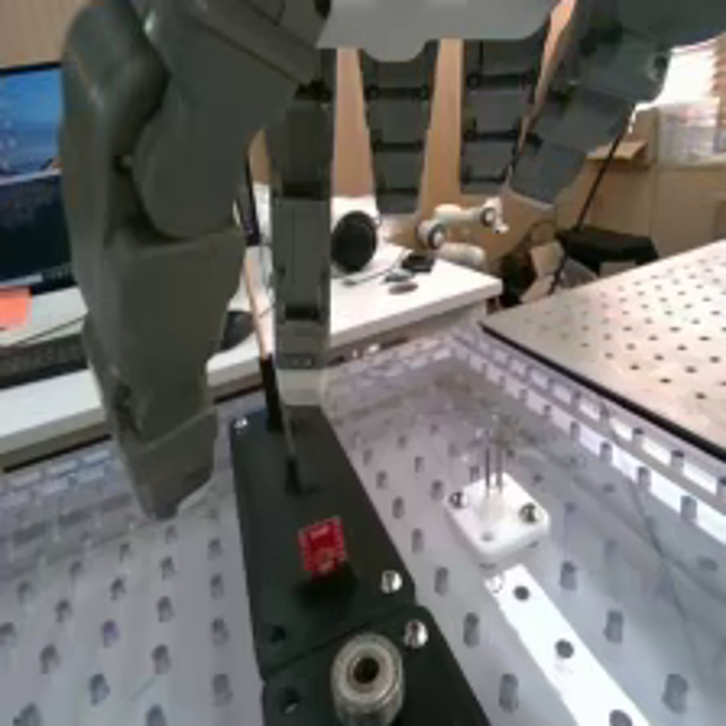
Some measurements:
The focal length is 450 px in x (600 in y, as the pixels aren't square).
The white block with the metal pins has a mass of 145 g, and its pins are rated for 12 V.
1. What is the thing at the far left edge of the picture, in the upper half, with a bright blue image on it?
A monitor
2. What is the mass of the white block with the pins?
145 g
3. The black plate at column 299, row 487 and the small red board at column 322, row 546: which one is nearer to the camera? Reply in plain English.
Of the small red board at column 322, row 546 and the black plate at column 299, row 487, the one nearer the lens is the small red board.
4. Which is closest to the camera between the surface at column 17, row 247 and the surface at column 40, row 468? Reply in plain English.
Of the surface at column 40, row 468 and the surface at column 17, row 247, the one nearer the lens is the surface at column 40, row 468.
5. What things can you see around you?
Robotic fingers, black plates, a red board, a metal connector, a white block with pins, a desk, a monitor, a keyboard
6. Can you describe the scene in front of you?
Grey robotic fingers hang down over a pale surface covered in a grid of holes. Below them are black plates holding a small red board and a round metal part, with a white block carrying thin metal pins to the right. In the background are a white desk, a monitor and keyboard on the left, and a perforated metal surface on the right.
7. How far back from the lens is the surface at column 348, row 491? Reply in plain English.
In this image, the depth of the surface at column 348, row 491 is roughly 9.9 inches.
